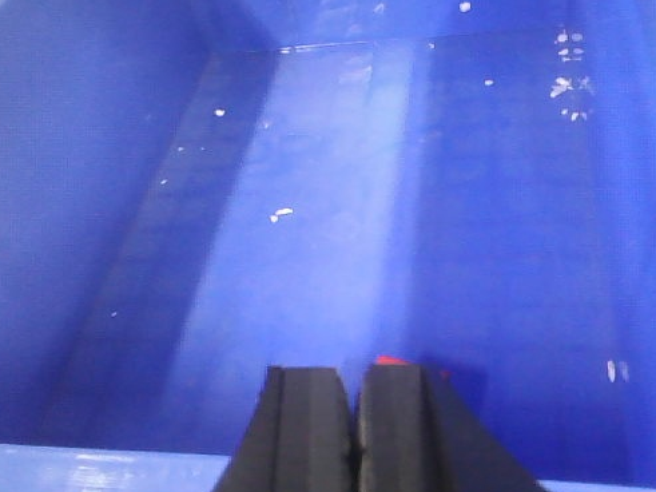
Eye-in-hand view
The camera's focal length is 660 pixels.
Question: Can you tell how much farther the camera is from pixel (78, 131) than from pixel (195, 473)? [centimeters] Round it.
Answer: About 26cm

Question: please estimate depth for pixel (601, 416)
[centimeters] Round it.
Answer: About 32cm

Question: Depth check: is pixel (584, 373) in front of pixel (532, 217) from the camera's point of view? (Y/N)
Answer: Y

